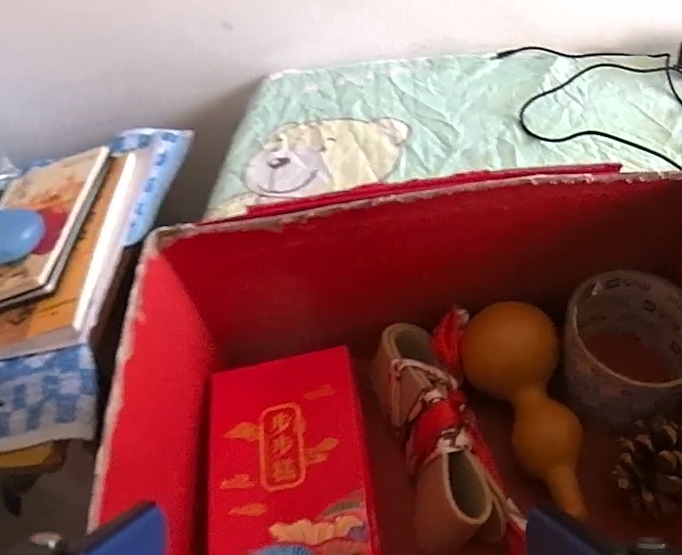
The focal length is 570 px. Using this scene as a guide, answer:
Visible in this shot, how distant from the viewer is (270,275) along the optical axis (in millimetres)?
304

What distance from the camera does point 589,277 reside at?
0.304m

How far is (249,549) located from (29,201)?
19.00 inches

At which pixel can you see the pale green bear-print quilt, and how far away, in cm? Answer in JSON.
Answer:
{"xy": [410, 106], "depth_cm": 56.7}

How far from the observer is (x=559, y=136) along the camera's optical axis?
0.499 meters

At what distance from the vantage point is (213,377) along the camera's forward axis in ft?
1.047

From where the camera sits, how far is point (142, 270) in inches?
10.29

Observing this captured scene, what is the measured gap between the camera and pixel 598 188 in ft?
0.860

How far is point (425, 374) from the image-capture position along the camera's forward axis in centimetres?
29.8

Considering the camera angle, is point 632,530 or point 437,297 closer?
point 632,530

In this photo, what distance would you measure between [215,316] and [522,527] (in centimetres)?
20.6

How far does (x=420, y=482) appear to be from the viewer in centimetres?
27.2

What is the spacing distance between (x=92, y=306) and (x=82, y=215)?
11.9 cm

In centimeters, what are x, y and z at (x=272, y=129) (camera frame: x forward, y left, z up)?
(58.0, 7.1, 15.5)

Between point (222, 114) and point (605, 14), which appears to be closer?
point (605, 14)

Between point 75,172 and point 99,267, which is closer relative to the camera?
point 99,267

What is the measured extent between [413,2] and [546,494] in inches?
21.09

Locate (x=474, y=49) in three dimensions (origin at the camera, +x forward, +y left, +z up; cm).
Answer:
(62.7, -15.5, 27.5)
